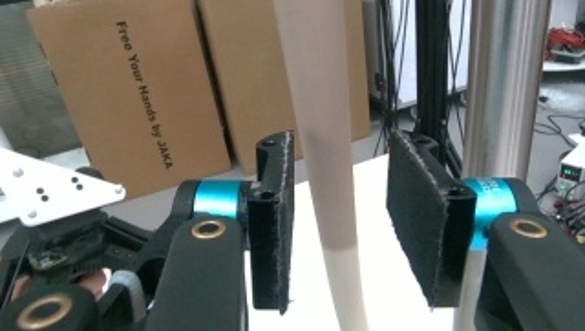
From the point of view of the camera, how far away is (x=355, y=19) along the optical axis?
6.347 feet

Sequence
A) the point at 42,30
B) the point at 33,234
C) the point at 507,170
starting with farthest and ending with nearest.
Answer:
the point at 42,30
the point at 33,234
the point at 507,170

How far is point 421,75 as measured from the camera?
4.634ft

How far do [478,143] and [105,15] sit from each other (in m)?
1.809

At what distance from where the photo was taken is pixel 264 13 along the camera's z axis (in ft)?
5.746

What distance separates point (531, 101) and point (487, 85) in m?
0.013

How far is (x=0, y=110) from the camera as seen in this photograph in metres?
2.353

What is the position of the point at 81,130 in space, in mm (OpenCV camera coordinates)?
(-937, -156, 1780)

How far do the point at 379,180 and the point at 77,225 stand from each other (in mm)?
456

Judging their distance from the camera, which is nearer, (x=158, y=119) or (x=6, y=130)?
(x=158, y=119)

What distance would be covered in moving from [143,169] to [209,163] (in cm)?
31.6

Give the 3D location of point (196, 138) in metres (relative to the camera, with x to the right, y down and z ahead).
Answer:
(-0.472, -0.137, 1.975)

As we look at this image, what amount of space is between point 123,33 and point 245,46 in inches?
20.32

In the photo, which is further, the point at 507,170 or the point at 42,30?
the point at 42,30

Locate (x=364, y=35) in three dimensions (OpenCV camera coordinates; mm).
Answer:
(398, -715, 2151)

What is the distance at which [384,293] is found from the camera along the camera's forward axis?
0.443m

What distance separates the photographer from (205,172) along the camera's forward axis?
206.7cm

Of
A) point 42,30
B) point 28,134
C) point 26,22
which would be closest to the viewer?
point 42,30

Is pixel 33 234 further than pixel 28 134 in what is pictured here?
No

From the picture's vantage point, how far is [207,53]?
73.90 inches

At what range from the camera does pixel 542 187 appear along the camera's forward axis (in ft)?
5.356

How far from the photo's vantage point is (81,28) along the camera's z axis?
160.2 cm

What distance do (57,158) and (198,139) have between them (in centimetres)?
103.5
